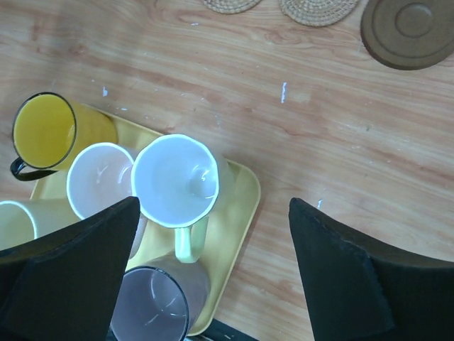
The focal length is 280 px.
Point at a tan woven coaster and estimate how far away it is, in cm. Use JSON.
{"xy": [317, 13], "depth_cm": 33.2}
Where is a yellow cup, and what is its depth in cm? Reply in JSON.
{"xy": [54, 127], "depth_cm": 36.2}
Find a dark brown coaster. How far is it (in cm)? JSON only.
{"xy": [407, 35], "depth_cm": 30.7}
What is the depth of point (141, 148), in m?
0.375
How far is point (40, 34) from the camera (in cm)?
42.8
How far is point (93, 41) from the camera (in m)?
0.406
